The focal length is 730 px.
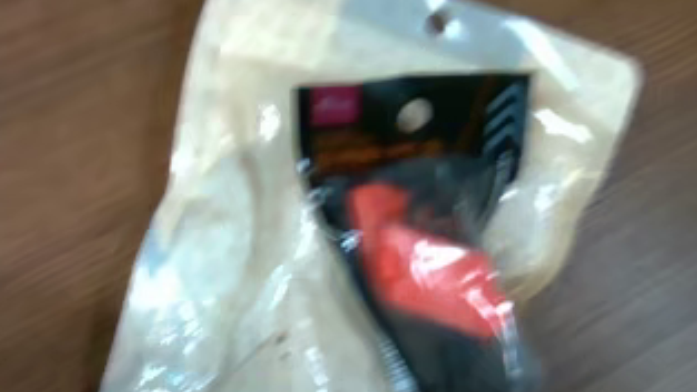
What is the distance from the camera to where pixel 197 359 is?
23.6 cm

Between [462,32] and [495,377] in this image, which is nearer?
[495,377]

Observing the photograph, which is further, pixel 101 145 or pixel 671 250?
pixel 671 250

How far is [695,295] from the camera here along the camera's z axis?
0.944 ft

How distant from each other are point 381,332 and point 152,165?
0.103 m

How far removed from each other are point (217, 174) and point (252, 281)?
0.132 feet

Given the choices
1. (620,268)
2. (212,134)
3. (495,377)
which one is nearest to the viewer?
(495,377)

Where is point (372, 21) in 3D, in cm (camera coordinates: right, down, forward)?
(1.0, -6.3, 27.0)

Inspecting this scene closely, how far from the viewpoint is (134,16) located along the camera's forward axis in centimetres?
28.3

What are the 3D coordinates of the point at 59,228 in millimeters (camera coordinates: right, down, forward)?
(-96, 12, 256)

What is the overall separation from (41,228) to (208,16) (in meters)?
0.092

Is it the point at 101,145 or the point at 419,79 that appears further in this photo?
the point at 101,145

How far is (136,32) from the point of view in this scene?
28.1 centimetres

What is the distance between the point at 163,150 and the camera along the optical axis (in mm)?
270

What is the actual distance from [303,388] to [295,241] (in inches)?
1.85

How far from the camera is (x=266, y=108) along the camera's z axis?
0.843ft

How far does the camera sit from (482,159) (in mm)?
244

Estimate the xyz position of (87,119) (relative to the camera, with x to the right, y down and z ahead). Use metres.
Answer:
(-0.090, -0.026, 0.269)

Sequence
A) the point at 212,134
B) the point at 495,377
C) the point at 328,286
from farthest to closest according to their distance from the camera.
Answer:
the point at 212,134, the point at 328,286, the point at 495,377

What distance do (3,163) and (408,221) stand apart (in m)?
0.139

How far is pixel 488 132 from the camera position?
0.806 ft

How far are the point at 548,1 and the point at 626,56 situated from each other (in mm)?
42

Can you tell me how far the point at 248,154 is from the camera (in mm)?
251
